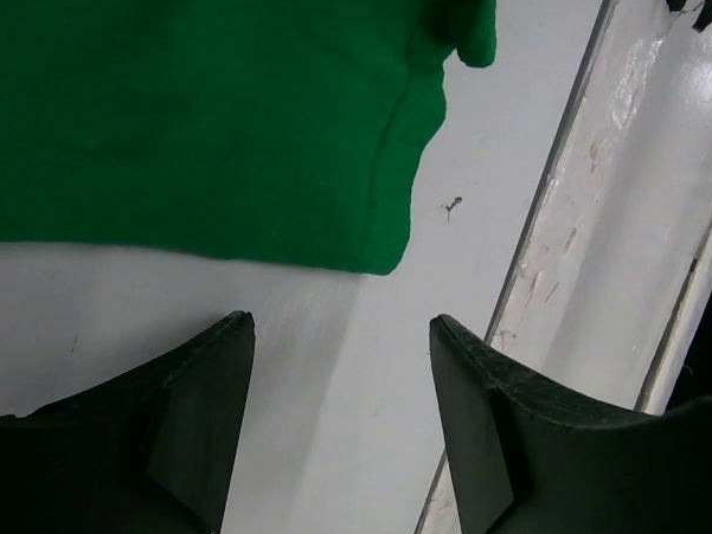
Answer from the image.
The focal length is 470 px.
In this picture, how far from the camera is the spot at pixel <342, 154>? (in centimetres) Approximately 15.9 cm
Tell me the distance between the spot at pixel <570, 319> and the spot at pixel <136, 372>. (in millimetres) Approximately 356 mm
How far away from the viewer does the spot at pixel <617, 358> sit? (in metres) Approximately 0.500 m
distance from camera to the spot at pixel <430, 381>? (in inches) Approximately 9.7 in
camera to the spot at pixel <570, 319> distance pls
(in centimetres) Approximately 37.4 cm
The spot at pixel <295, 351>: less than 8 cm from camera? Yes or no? No
